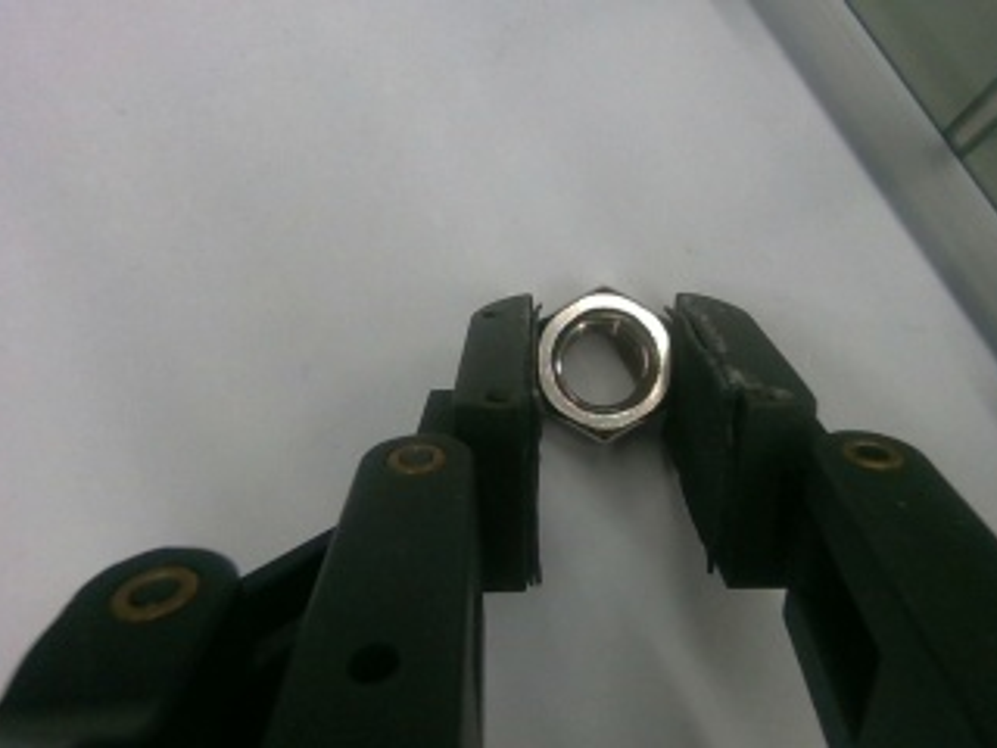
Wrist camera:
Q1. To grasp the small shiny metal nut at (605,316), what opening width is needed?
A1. 1.9 centimeters

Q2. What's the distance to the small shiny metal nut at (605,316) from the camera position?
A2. 9.6 centimeters

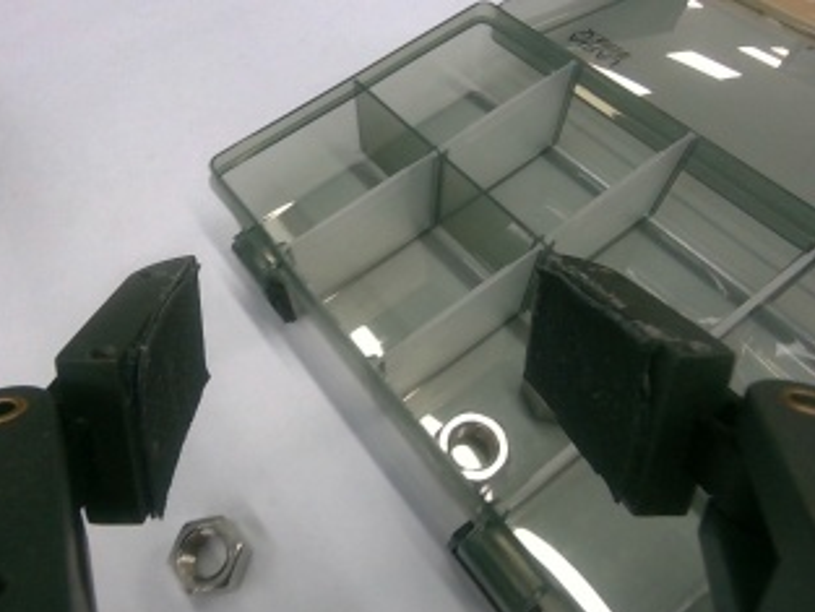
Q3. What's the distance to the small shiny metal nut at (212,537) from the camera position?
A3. 17.7 centimeters

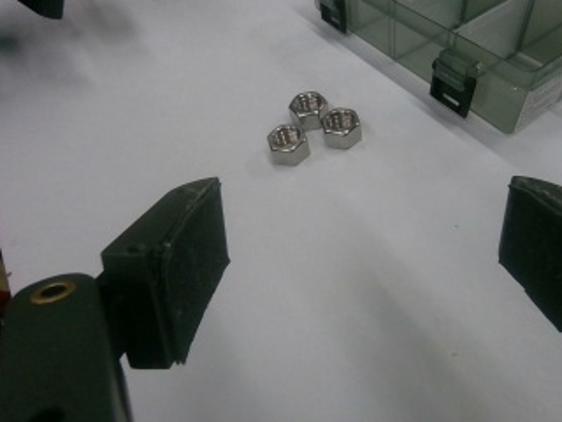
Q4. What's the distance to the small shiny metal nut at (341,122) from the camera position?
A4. 22.0 centimeters

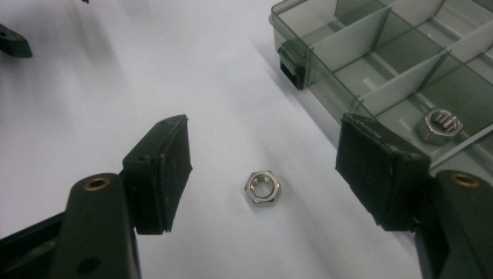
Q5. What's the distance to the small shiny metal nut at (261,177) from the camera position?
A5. 16.7 centimeters

